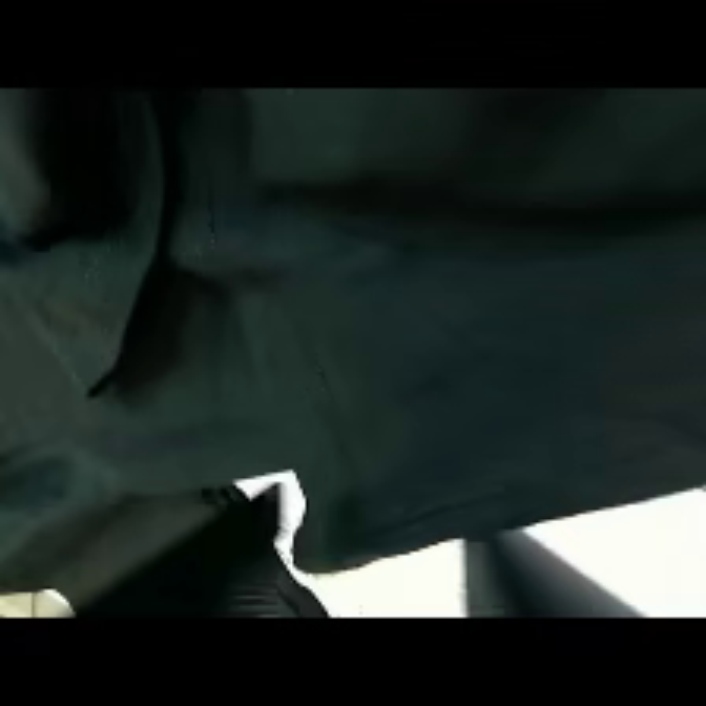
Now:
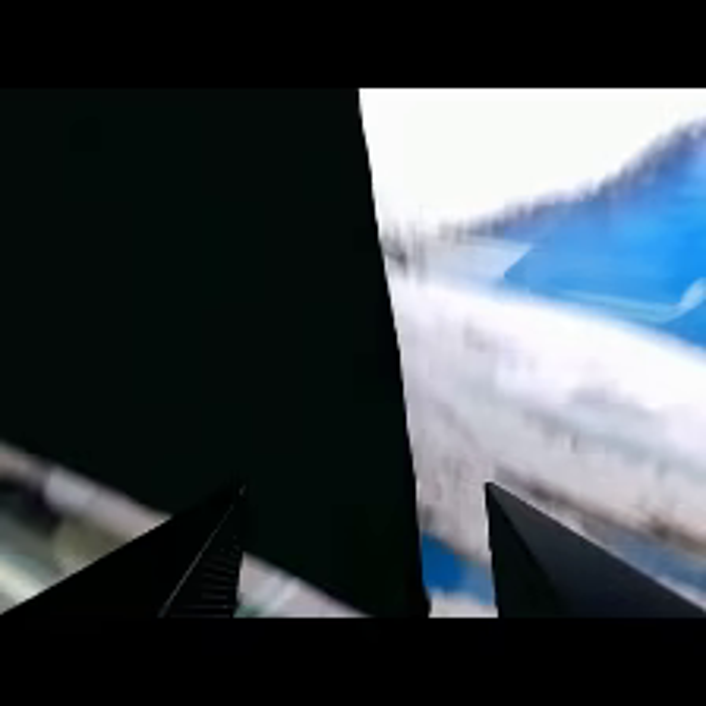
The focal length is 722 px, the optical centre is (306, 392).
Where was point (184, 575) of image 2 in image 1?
on the gripper
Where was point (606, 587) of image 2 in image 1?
on the gripper
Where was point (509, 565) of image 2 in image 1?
on the gripper
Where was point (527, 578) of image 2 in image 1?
on the gripper
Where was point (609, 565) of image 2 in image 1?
on the gripper
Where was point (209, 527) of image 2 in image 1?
on the gripper
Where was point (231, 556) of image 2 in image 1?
on the gripper
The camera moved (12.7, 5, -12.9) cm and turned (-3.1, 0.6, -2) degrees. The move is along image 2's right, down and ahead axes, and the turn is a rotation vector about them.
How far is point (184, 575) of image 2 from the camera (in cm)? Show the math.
In image 1: it moves with the camera, so can't triangulate
Depth: about 12.4 cm
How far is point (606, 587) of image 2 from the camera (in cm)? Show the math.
In image 1: it moves with the camera, so can't triangulate
Depth: about 11.4 cm
